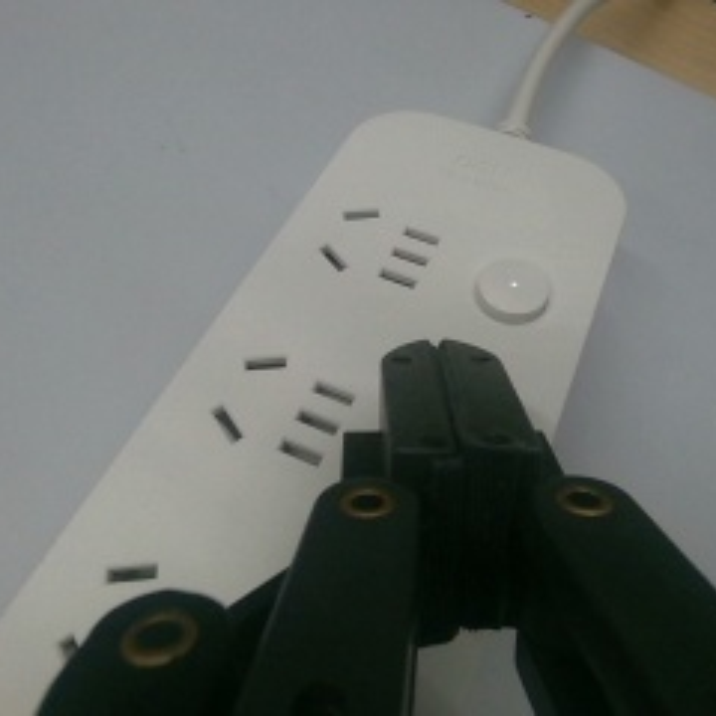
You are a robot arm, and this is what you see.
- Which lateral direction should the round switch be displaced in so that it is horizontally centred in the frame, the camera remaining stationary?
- Left
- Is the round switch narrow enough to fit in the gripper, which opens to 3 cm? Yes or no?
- Yes
